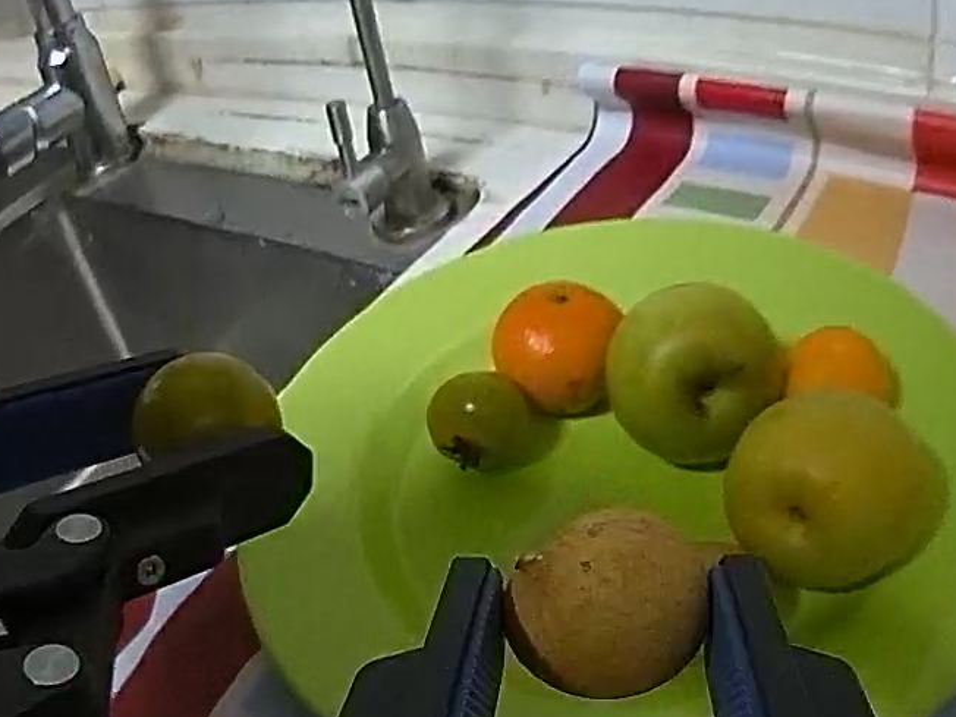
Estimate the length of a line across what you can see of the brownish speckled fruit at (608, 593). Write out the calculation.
Actual span ≈ 2.6 cm
Opposite edges: (577, 697), (635, 507)
Span in pixels = √((635 − 577)² + (697 − 507)²) = 199 px
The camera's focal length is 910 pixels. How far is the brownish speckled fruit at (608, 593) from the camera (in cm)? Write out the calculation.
Depth = focal length × actual span / span in pixels = 910 × 2.6 / 199 = 11.9 cm
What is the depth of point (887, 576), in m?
0.213
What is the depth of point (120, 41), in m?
0.585
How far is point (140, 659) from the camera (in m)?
0.223
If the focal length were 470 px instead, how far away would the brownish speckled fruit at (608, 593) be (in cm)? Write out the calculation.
Depth = focal length × actual span / span in pixels = 470 × 2.6 / 199 = 6.1 cm
